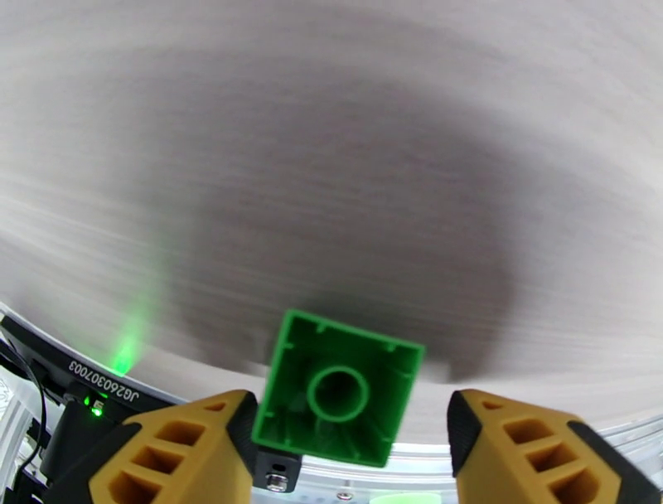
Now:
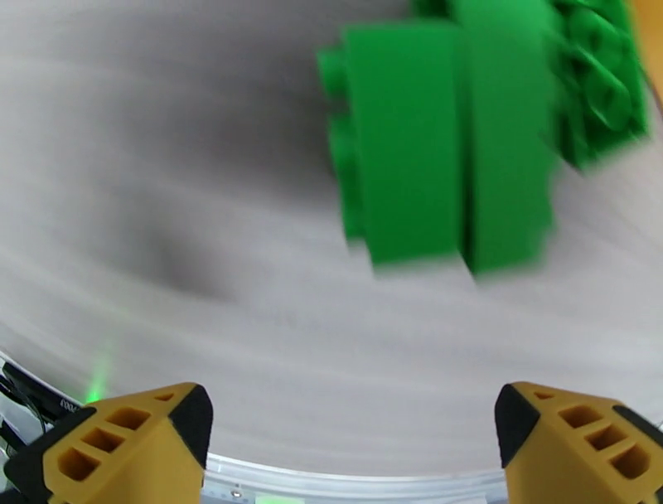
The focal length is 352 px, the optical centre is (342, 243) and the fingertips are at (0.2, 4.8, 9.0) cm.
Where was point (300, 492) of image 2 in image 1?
[436, 482]
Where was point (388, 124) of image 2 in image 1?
out of view
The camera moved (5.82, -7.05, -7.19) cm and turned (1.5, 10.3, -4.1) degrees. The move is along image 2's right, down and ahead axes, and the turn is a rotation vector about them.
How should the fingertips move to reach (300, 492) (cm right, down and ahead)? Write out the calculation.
In image 1: (436, 482)
Lens distortion: too large to triangulate
Depth: about 22.9 cm
Right of the camera: about -3.5 cm
Down from the camera: about 20.5 cm
From the fingertips = (right, down, depth) - fingertips = (-3.5, 20.5, 22.9) - (0.2, 4.8, 9.0) = (-3.7, 15.7, 13.9) cm
Between the fingers? no
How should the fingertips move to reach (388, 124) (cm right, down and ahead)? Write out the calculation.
In image 1: out of view, so can't triangulate
Depth: about 5.7 cm
Right of the camera = (x - centre x) * depth / focal length = (388 - 342) * 5.7 / 352 = 0.7 cm
Down from the camera = (y - centre y) * depth / focal length = (124 - 243) * 5.7 / 352 = -1.9 cm
From the fingertips = (right, down, depth) - fingertips = (0.7, -1.9, 5.7) - (0.2, 4.8, 9.0) = (0.5, -6.7, -3.3) cm
Between the fingers? no
